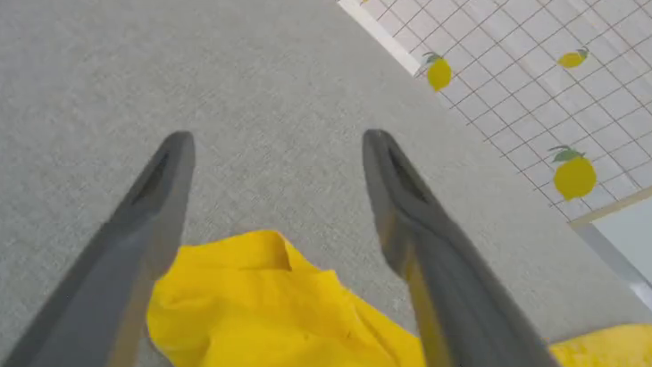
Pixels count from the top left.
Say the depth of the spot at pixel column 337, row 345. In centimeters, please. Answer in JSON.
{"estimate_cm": 21.4}
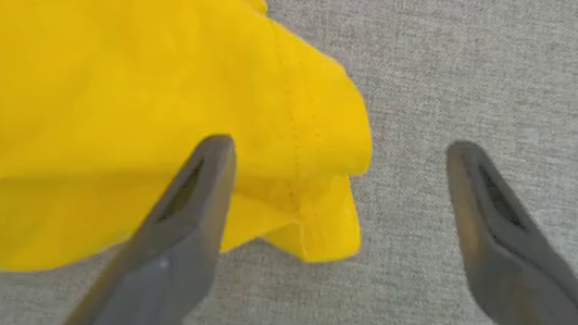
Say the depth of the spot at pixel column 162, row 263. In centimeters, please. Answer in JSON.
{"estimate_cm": 8.0}
